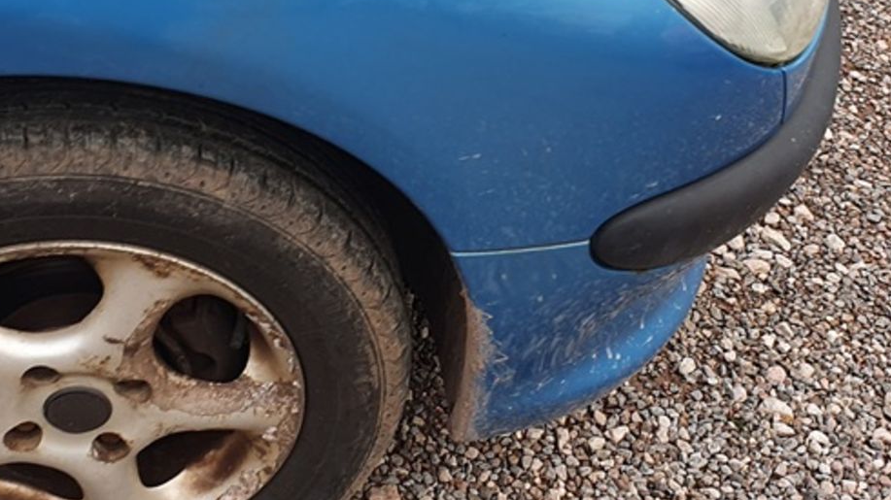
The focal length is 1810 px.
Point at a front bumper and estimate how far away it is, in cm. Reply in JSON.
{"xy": [620, 275], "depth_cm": 155.4}
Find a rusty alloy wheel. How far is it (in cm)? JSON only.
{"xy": [71, 395], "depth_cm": 158.3}
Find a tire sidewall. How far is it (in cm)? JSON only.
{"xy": [60, 215], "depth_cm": 145.0}
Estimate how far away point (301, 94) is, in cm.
139.0
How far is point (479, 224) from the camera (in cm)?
148.7
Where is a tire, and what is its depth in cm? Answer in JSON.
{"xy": [16, 297], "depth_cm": 160.7}
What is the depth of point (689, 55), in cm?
145.0
